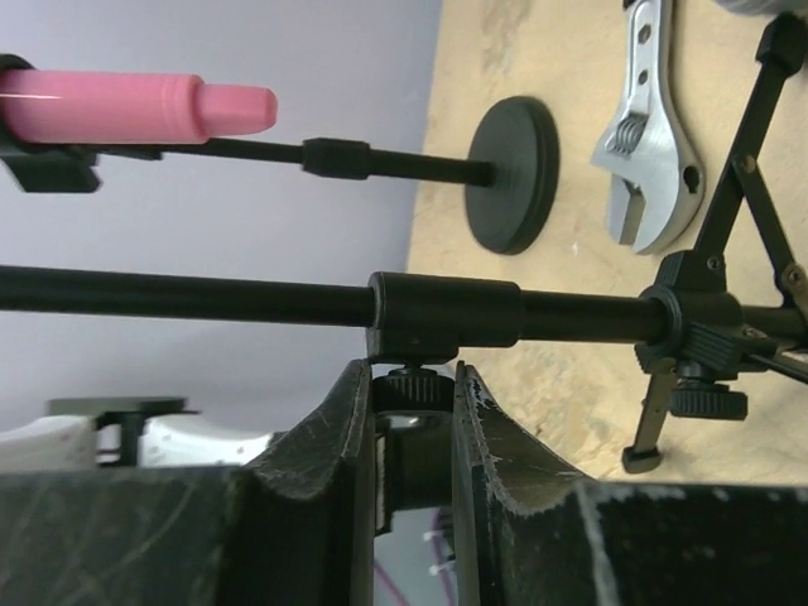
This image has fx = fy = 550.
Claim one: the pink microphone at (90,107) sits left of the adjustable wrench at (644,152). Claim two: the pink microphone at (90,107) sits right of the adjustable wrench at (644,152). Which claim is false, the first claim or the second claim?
The second claim.

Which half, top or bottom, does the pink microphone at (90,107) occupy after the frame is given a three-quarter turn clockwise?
Bottom.

